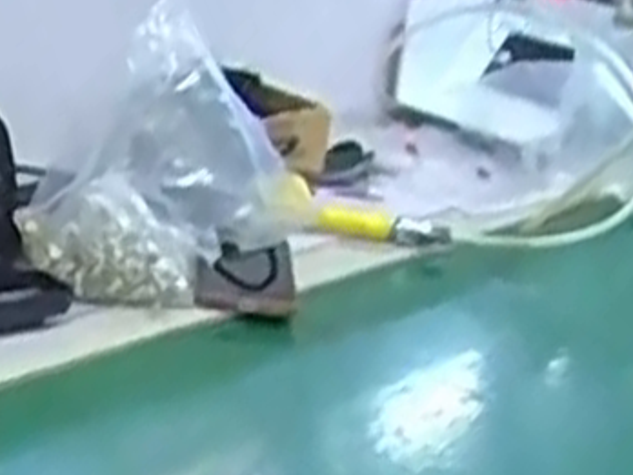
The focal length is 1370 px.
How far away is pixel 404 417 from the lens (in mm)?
982

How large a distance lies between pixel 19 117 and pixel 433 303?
2.818ft

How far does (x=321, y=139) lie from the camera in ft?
4.17

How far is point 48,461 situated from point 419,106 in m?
0.83

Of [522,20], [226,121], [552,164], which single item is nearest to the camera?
[226,121]

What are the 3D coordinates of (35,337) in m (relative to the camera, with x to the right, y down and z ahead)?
(-0.187, 0.067, 0.903)

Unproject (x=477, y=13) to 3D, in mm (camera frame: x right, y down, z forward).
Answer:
(193, -270, 1687)

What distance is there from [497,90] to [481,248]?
45.8 cm

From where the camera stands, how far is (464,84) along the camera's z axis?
169.1 cm

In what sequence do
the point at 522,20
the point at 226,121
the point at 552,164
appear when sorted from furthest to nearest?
the point at 522,20
the point at 552,164
the point at 226,121

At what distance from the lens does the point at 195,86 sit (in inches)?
37.97

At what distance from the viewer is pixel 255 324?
101.8 centimetres

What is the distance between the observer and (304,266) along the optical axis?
1.16 meters

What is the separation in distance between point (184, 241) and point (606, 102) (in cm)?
62.8

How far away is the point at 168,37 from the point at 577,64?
620mm

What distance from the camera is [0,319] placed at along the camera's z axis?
893mm

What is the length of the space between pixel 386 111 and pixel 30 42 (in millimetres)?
536

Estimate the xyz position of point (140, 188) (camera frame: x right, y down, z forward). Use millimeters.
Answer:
(-127, -36, 990)

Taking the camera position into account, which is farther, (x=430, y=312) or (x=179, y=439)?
(x=430, y=312)

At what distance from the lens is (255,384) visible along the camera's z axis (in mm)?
1028

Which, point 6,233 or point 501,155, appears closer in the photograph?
point 6,233

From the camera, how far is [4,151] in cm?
98.7

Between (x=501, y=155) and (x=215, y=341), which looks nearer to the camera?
(x=215, y=341)
